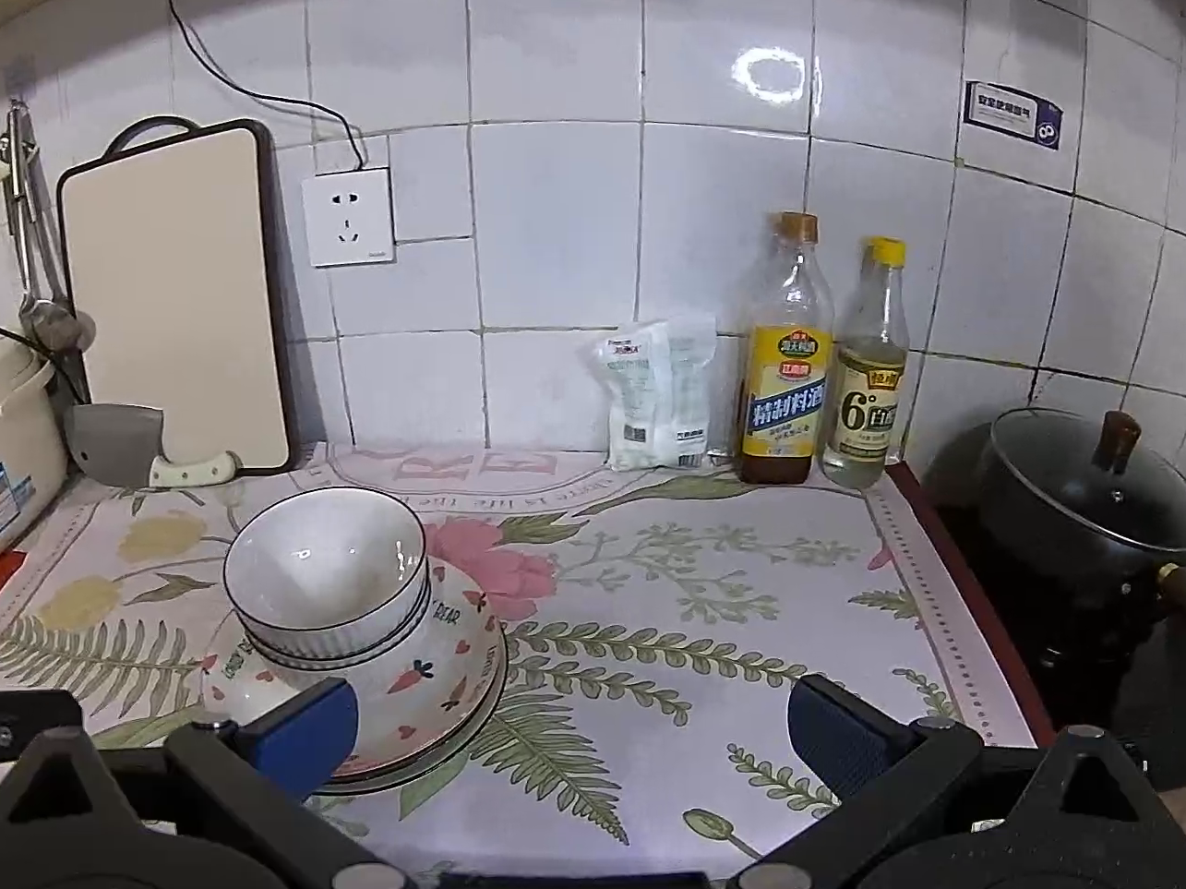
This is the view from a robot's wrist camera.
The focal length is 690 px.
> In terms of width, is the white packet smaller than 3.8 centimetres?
No.
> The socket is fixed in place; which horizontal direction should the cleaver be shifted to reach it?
Right.
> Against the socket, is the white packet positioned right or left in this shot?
Right.
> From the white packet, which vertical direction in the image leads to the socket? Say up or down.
Up.
